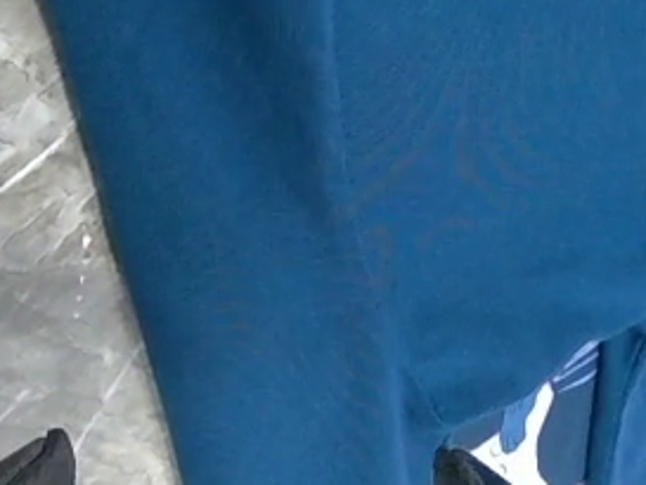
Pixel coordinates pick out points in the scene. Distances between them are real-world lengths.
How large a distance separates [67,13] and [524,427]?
23.4 cm

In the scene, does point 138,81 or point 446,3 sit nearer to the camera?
point 138,81

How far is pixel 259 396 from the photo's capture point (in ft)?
0.788

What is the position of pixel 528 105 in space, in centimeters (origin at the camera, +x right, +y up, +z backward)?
(5.7, 3.8, -26.6)

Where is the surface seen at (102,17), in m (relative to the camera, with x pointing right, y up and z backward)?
(-0.043, 0.043, -0.183)

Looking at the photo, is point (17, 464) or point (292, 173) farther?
point (292, 173)

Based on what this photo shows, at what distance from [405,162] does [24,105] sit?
9.9cm

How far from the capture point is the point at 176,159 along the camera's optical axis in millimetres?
202

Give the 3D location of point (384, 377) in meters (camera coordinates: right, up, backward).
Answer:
(0.017, -0.038, -0.260)

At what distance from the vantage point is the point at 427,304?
0.867 feet

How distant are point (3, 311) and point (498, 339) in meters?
0.148

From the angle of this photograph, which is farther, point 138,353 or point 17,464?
point 138,353

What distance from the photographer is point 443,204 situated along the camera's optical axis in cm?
25.7

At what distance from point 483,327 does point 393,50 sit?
92 mm

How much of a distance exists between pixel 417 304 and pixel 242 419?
6.0 cm

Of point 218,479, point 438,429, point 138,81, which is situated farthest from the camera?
point 438,429

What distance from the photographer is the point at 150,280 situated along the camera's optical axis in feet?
0.693

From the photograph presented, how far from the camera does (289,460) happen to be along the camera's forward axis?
0.839 ft

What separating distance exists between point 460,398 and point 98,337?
116mm

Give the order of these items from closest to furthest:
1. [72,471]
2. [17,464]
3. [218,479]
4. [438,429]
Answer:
1. [17,464]
2. [72,471]
3. [218,479]
4. [438,429]

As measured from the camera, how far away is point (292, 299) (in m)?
0.235

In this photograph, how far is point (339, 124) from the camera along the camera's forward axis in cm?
21.9

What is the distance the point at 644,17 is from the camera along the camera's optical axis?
0.283 metres
